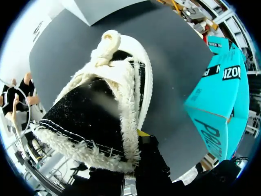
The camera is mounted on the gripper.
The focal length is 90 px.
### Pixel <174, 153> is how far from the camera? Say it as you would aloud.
twenty-four centimetres

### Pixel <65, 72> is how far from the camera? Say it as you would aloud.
twenty-one centimetres

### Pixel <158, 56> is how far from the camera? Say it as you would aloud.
twenty-one centimetres

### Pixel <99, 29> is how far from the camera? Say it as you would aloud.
twenty centimetres

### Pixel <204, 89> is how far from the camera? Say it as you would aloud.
seventeen centimetres

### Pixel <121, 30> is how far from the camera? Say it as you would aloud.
twenty centimetres

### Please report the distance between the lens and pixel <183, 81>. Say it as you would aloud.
twenty-two centimetres

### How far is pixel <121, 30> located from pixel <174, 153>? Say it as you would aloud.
forty-five centimetres

